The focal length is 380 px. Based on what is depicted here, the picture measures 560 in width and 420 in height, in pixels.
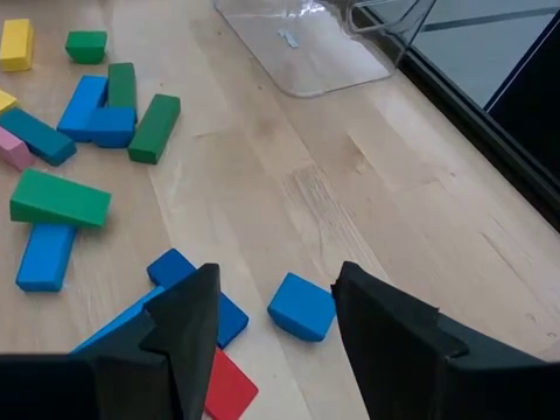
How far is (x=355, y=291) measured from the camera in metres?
0.092

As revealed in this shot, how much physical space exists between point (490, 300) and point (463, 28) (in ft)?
8.832

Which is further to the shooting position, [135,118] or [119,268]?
[135,118]

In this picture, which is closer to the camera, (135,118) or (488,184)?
(135,118)

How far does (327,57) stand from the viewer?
443 millimetres

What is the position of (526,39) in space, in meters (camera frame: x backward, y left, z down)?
(-2.476, -1.520, -1.059)

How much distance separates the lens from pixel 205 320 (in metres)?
0.081

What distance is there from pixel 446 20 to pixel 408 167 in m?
2.641

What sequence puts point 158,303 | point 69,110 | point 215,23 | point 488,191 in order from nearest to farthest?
point 158,303
point 69,110
point 488,191
point 215,23

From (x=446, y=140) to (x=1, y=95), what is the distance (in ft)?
1.368

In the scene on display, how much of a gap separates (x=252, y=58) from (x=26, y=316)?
1.102 feet

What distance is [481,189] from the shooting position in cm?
34.8

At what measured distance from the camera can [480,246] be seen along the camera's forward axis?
0.310m

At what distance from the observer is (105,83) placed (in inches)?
13.53

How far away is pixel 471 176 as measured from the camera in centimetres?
35.7

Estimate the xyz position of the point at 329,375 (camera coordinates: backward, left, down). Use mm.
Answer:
(-235, -30, 102)

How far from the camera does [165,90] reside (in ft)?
1.219
